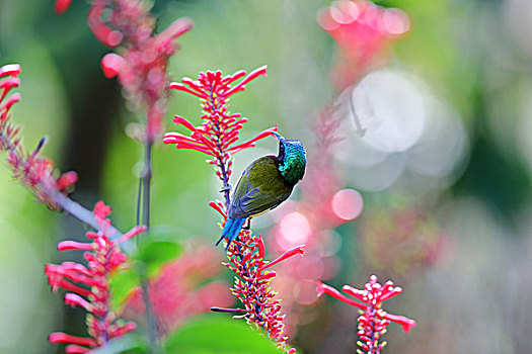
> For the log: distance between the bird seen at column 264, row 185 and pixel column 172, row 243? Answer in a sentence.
Taking depth into account, the bird seen at column 264, row 185 and pixel column 172, row 243 are 18.4 centimetres apart.
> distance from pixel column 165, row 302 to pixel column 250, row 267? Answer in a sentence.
A string stretched from pixel column 165, row 302 to pixel column 250, row 267 would measure 12.0 centimetres.
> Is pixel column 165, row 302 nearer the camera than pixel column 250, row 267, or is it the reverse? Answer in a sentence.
Pixel column 165, row 302 and pixel column 250, row 267 differ in depth, and the closer of them is pixel column 250, row 267.
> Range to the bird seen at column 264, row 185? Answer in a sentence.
From the viewpoint of this photo, the bird seen at column 264, row 185 is 60.5 centimetres away.
